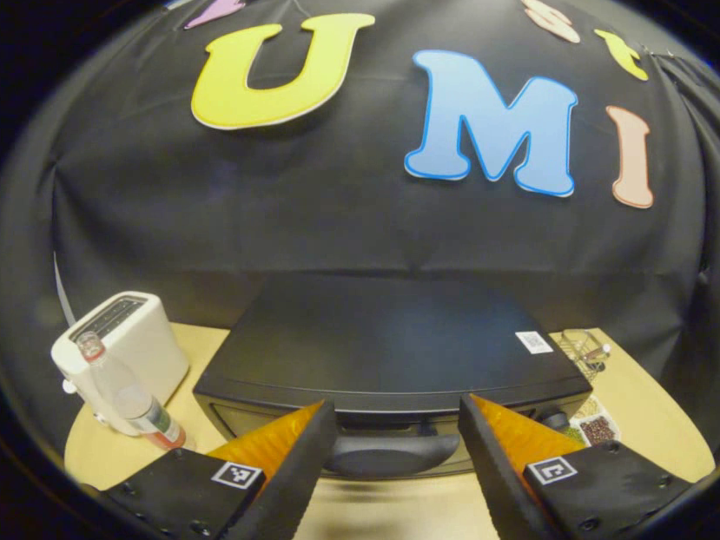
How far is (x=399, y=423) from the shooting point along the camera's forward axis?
16.1 centimetres

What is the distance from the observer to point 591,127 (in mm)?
367

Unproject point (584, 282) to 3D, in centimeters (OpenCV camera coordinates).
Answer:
(51.3, 2.7, 48.5)

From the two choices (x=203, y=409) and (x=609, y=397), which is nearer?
(x=203, y=409)

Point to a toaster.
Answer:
(120, 352)

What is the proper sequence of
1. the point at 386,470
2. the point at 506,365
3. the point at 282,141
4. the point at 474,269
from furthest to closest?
the point at 474,269 > the point at 282,141 > the point at 506,365 > the point at 386,470

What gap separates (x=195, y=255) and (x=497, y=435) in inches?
22.03

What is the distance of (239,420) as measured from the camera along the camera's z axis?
175 mm

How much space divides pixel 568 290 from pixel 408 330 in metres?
0.480

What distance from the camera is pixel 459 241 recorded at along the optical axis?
1.534 ft

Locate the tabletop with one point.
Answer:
[399,536]

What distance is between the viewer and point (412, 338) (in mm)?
245

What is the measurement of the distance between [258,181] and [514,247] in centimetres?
48.5

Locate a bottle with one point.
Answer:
(125, 395)

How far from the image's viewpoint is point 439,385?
0.182 meters

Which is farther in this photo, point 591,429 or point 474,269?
point 474,269

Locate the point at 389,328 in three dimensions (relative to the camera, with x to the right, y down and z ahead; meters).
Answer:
(0.028, 0.064, 0.261)

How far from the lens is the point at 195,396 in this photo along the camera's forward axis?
163 millimetres

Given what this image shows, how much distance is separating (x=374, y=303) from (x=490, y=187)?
1.061ft

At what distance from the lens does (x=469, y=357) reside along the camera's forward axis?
0.214 metres

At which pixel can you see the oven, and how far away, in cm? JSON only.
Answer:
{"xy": [390, 352], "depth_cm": 22.5}
